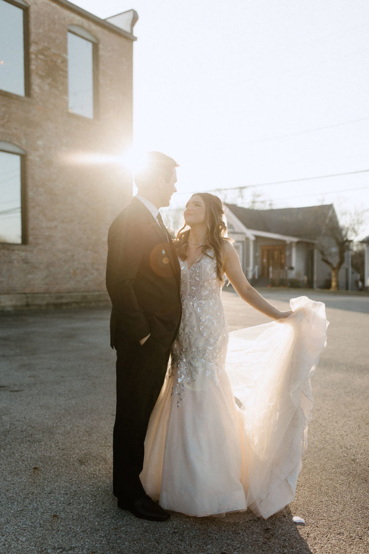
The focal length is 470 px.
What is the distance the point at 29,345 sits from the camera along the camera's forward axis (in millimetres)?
8414

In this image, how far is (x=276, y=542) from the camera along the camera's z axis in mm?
2465

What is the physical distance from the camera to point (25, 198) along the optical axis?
571 inches

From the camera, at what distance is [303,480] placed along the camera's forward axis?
10.6 ft

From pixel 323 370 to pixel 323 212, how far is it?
33027mm

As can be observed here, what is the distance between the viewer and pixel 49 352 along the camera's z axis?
7.79 metres

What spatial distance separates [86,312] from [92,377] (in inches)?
326

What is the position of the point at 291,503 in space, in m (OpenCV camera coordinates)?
(0.68, 1.43, 2.94)

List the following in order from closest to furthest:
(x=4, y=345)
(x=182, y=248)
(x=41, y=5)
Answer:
(x=182, y=248) < (x=4, y=345) < (x=41, y=5)

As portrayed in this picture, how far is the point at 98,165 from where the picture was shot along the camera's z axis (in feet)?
55.1

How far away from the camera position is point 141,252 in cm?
274

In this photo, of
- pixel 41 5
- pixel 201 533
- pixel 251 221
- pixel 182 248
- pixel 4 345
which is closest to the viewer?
pixel 201 533

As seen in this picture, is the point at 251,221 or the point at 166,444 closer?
the point at 166,444

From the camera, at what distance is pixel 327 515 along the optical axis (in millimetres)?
2736

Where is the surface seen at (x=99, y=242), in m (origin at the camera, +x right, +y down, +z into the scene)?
(-3.07, -1.25, 16.75)

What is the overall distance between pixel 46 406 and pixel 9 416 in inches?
16.2

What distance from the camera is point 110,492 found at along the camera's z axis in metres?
3.03

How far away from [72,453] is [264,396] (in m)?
1.64

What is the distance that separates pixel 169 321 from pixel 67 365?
4.44 metres

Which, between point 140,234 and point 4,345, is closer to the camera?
point 140,234

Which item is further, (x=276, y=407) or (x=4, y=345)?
(x=4, y=345)

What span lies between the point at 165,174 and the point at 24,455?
2.39 metres

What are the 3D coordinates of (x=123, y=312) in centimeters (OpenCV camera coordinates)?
(-35, 21, 266)
